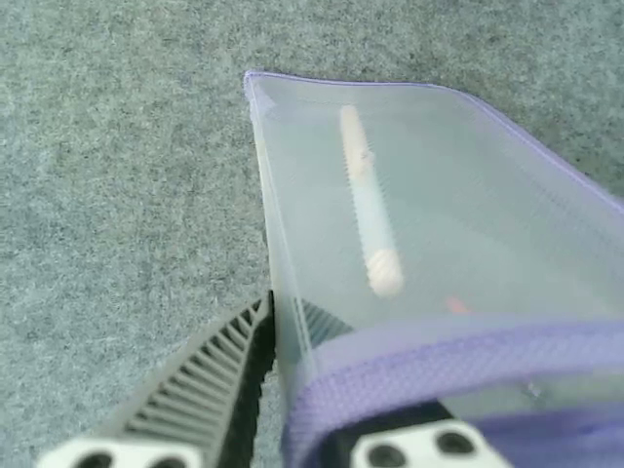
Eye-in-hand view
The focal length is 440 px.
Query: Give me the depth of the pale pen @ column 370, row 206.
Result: Around 23.2 cm.
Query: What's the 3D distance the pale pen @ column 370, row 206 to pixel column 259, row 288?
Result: Looks like 8.1 cm.
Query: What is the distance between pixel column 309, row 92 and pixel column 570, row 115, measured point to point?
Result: It's about 16.0 cm.
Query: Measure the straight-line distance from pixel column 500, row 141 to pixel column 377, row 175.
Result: Straight line: 7.7 cm.
